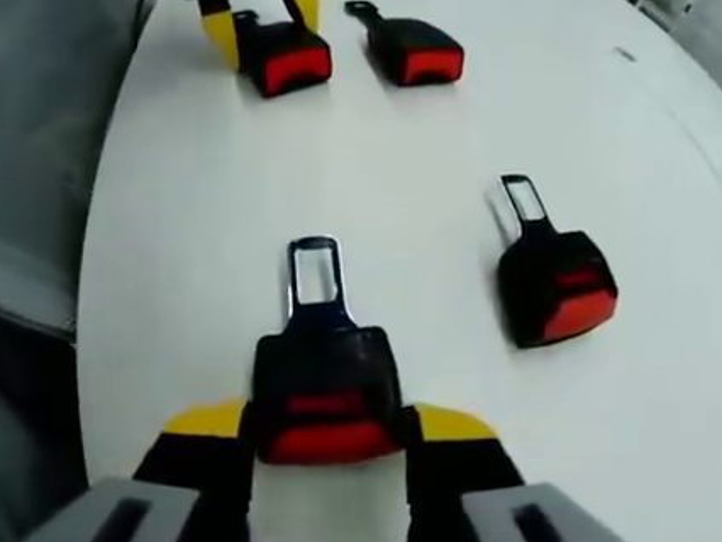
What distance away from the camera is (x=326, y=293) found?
0.490 feet

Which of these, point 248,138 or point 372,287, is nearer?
point 372,287

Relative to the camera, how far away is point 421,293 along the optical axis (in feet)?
0.507

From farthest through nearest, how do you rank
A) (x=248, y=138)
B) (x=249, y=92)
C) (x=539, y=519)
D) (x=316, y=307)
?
(x=249, y=92) > (x=248, y=138) > (x=316, y=307) > (x=539, y=519)

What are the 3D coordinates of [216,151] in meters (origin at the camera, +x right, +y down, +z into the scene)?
(-0.079, -0.067, 0.180)

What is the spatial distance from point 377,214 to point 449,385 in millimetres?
85

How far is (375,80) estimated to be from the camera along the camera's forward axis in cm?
22.0

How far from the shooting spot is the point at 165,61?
0.732 ft

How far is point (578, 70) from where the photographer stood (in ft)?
0.921

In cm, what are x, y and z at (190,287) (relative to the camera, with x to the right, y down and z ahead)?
(-7.4, 0.8, 14.4)

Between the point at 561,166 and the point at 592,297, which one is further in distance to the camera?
the point at 561,166

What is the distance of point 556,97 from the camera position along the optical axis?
0.243m

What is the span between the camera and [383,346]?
0.416 ft

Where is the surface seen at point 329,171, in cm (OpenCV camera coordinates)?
(-1.5, -5.1, 17.9)

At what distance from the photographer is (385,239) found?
164 mm

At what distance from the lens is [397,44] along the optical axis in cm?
19.8

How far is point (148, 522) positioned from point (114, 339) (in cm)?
11.1

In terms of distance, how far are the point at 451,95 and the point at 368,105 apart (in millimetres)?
63

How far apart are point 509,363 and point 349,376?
2.91 inches

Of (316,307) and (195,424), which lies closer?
(195,424)

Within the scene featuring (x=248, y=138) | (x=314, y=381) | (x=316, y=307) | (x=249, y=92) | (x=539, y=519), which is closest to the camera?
(x=539, y=519)

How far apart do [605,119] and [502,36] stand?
132mm

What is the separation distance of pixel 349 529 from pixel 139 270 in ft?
0.474
